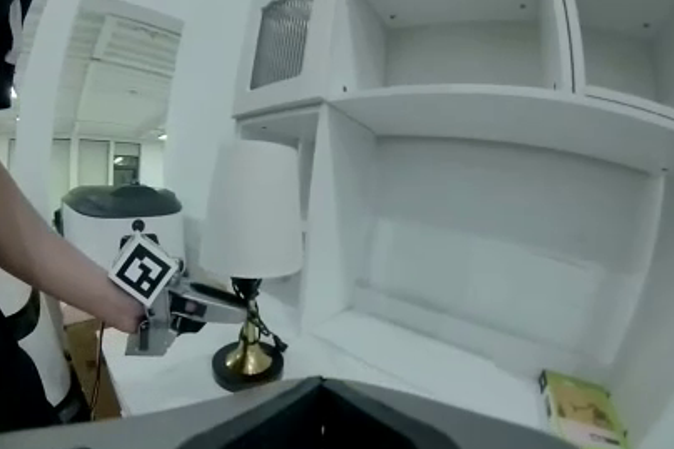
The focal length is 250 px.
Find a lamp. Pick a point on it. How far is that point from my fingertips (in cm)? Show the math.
Where the fingertips would meet: at (320, 375), depth: about 10.7 cm
Lamp: at (252, 234), depth: about 31.4 cm
Forward = object depth - fingertip depth = 31.4 - 10.7 = 20.7 cm
Right of the fingertips: about -10.0 cm
Down from the fingertips: about -8.2 cm
Total distance = sqrt(forward^2 + right^2 + down^2) = sqrt(20.7^2 + (-10.0)^2 + (-8.2)^2) = 24.4 cm
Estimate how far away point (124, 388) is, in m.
0.310
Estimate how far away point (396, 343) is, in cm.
56.1
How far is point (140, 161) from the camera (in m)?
3.162
